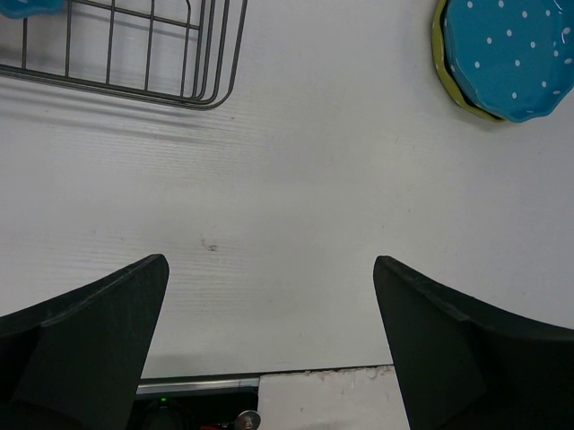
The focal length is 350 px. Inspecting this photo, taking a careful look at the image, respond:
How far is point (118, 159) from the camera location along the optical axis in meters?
0.319

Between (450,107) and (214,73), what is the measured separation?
0.905 feet

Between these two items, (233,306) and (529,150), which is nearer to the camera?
(233,306)

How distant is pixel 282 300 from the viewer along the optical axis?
0.382m

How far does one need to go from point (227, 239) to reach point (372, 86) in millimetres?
228

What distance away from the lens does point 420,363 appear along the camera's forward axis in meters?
0.101

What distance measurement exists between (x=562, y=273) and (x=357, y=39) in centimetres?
44.4

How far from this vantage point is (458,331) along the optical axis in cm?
7.9

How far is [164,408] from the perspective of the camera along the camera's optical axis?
1.115 ft

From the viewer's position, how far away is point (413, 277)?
0.369ft

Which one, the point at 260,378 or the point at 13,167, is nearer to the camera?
the point at 13,167

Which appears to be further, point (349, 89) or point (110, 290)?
point (349, 89)

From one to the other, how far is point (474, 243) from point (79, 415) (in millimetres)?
470

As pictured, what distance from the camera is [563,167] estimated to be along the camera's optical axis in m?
0.477

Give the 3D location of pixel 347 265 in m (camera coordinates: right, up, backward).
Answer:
(0.073, -0.052, -0.400)

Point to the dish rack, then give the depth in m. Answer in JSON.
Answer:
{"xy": [108, 87], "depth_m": 0.296}

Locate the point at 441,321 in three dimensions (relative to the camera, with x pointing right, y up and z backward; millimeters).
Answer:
(40, -25, -87)

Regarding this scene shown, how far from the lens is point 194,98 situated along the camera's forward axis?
320mm
